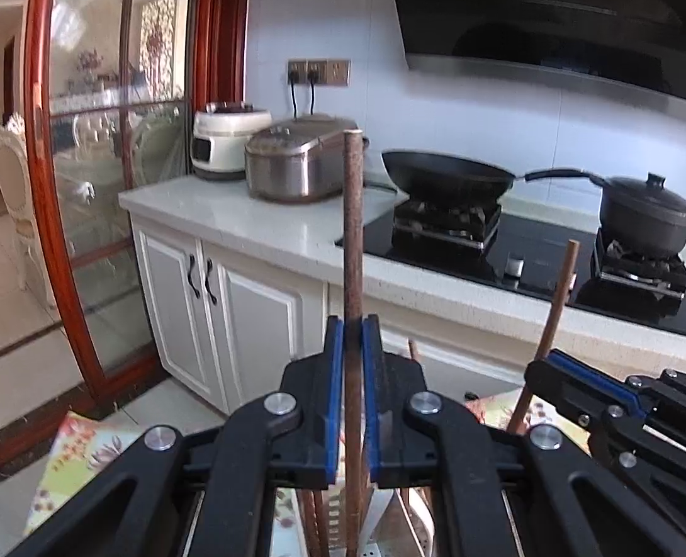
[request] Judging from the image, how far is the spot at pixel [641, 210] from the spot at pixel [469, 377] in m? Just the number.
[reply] 0.460
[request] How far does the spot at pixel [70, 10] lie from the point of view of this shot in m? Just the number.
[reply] 0.775
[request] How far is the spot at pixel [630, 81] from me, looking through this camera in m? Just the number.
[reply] 0.648
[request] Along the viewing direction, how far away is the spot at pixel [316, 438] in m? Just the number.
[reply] 0.079
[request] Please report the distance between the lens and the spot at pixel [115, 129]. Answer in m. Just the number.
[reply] 1.118
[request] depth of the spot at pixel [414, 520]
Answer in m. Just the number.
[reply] 0.263
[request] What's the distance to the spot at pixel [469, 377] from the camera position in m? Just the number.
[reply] 0.675
